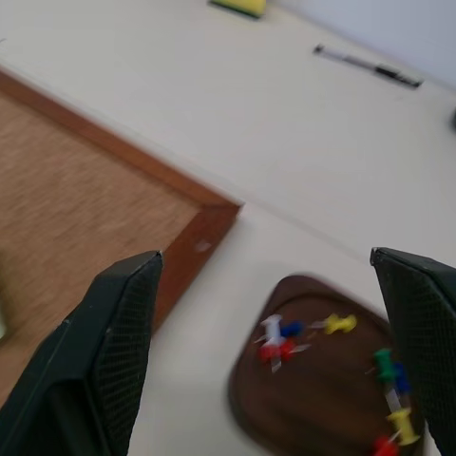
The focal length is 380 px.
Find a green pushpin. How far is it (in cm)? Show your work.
Location: (386, 375)
Edges: (381, 349), (388, 382)
Apparent span = √((388 − 381)² + (382 − 349)²) = 34 px
Actual span ≈ 1.6 cm
Distance from the camera = focal length × actual span ÷ apparent span = 380 × 1.6 ÷ 34 = 17.9 cm
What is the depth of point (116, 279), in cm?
7.7
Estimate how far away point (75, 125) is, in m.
0.228
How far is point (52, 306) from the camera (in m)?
0.152
